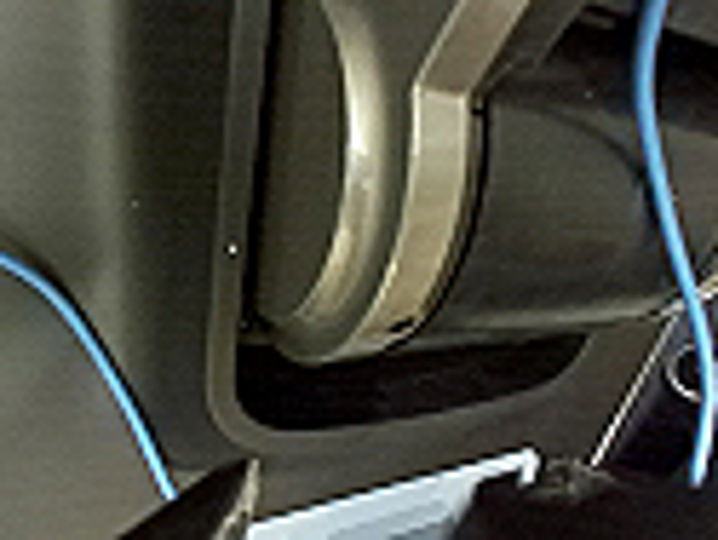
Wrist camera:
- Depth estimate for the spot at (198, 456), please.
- around 196 millimeters
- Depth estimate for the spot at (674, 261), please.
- around 166 millimeters
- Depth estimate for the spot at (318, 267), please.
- around 133 millimeters
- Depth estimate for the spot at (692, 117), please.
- around 163 millimeters
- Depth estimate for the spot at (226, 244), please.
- around 156 millimeters
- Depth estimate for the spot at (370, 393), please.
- around 232 millimeters
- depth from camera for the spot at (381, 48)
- around 115 millimeters
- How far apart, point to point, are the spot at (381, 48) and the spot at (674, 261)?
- around 115 millimeters
